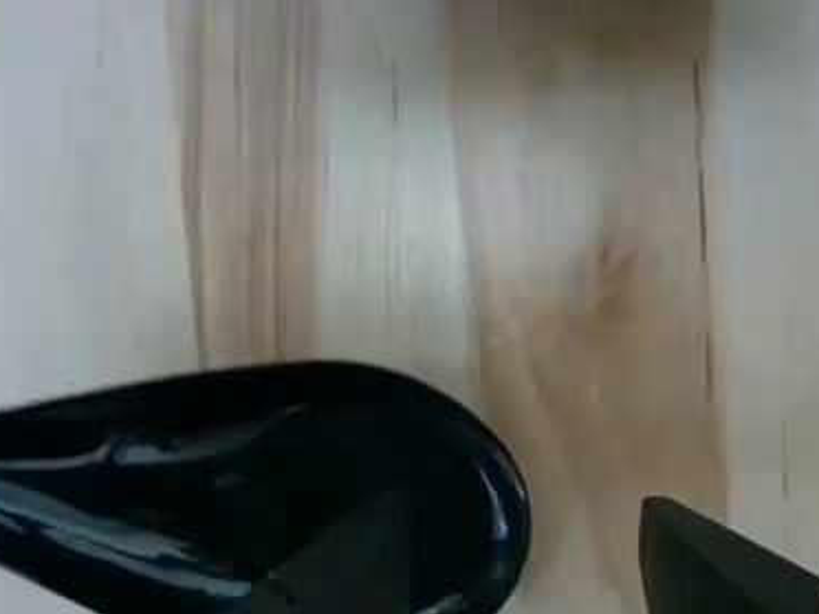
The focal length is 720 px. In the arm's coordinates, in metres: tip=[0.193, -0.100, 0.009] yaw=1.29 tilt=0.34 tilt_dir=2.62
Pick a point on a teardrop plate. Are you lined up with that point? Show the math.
Teardrop plate: at (177, 494)
Going straight down, the gripper lands at: (530, 521)
Error right in the image ≈ -0.053 m
Error up in the image ≈ 0.006 m
Image right, in the arm's axes = (cos(yaw), sin(yaw)) = (cos(1.29), sin(1.29)) = (0.277, 0.961)
Image up, in the arm's axes = (-sin(yaw), cos(yaw)) = (-0.961, 0.277)
Move = error right * image right + error up * image up = -0.053 * (0.277, 0.961) + 0.006 * (-0.961, 0.277) = (-0.020, -0.049) m
New position = tip + move = (0.193, -0.100) + (-0.020, -0.049) = (0.173, -0.149) m
Distance to move = sqrt((-0.020)^2 + (-0.049)^2) = 0.053 m
Lined up (within 0.02 m)? 0.053 >= 0.02, so no
